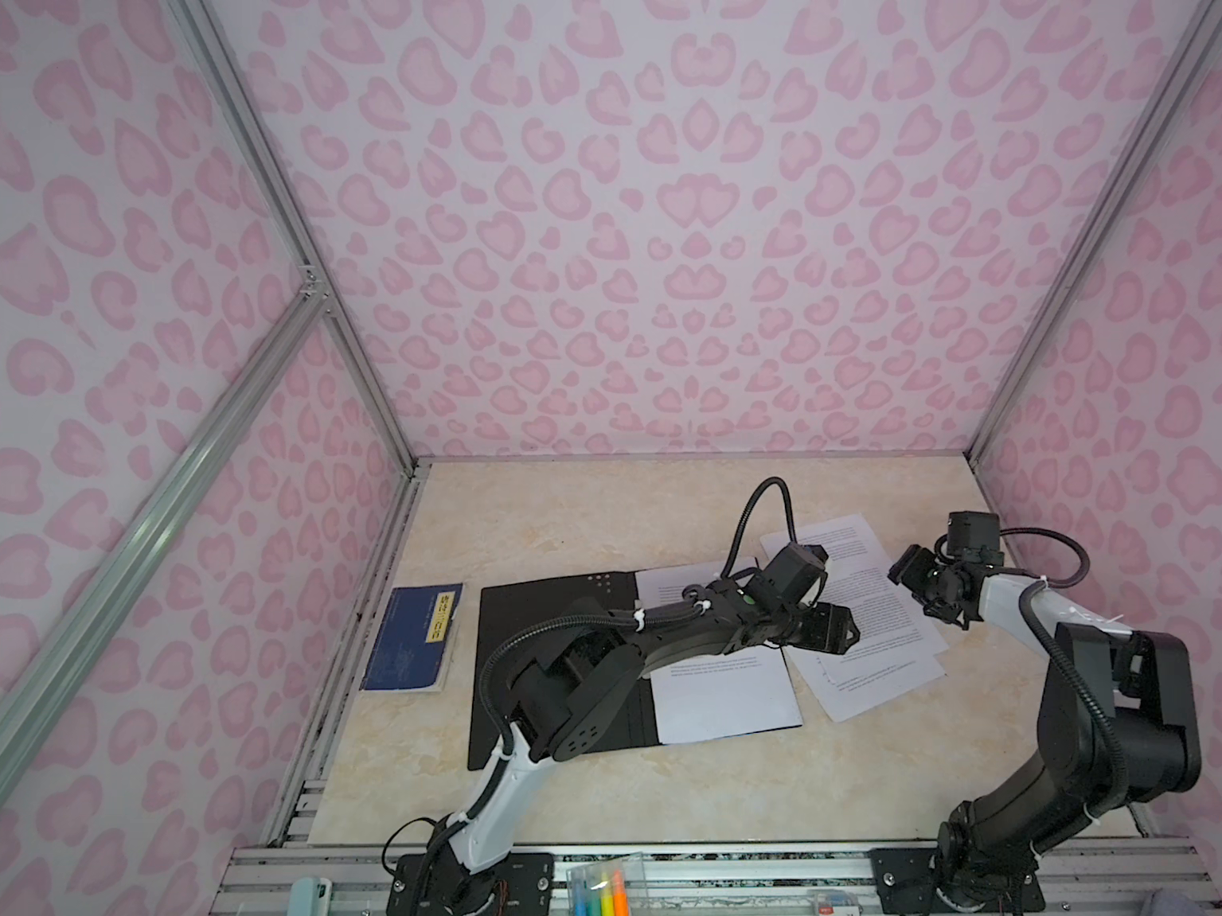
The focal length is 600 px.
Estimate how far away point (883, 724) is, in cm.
88.1
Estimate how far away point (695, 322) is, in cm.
104.4
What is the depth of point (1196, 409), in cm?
76.9
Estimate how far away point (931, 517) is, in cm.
113.8
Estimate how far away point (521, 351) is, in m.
1.08
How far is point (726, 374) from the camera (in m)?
1.12
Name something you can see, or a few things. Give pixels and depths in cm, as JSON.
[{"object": "blue paperback book", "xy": [412, 641], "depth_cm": 95.6}]
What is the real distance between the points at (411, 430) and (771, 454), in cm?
74.2
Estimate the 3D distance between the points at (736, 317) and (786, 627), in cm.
55.1
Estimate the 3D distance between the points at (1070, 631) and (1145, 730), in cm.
8.9
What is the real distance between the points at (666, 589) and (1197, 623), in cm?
73.3
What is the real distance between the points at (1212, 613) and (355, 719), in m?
1.19
